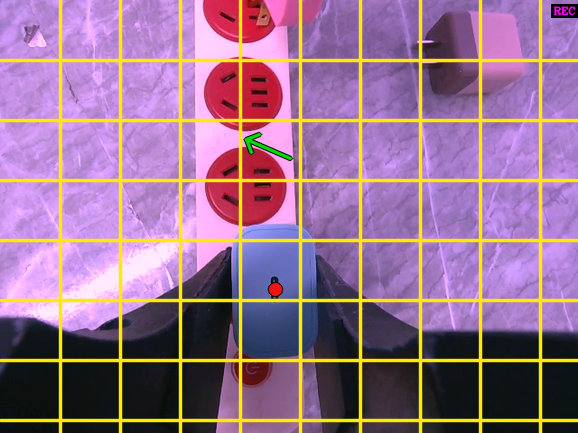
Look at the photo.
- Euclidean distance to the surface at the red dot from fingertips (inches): 1.0
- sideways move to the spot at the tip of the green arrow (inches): 0.6 left
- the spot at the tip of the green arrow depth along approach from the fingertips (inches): 2.0
